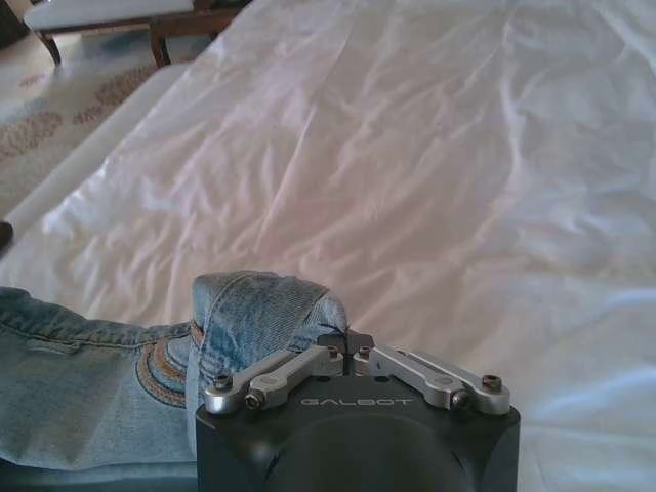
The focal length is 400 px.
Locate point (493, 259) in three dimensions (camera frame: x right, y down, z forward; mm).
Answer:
(220, 15, 516)

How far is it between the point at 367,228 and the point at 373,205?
0.04m

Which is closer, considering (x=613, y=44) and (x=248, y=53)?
(x=613, y=44)

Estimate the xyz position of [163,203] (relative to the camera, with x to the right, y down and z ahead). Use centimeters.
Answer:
(-28.7, -8.1, 71.6)

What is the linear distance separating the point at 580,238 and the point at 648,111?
30.0 cm

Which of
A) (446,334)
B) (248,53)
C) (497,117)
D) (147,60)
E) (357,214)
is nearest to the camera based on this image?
(446,334)

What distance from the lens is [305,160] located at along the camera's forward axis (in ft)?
2.34

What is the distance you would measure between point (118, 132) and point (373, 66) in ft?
2.91

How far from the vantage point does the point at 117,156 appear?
2.704ft

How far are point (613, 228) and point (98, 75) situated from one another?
3448 mm

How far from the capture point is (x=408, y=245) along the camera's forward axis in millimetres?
556

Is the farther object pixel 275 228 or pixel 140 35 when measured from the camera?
pixel 140 35

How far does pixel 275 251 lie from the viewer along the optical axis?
23.43 inches

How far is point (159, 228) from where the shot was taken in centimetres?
68.2

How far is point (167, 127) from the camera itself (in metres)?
0.89

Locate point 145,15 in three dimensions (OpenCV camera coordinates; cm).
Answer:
(-125.8, -164.3, 279.7)

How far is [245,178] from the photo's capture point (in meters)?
0.71

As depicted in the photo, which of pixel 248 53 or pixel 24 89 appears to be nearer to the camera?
pixel 248 53

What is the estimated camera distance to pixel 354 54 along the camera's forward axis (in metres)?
0.96

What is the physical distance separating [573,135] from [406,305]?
0.41m

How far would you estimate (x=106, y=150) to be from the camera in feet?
4.00

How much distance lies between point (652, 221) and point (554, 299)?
0.615 feet

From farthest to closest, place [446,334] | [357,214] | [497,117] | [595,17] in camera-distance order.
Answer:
[595,17] → [497,117] → [357,214] → [446,334]
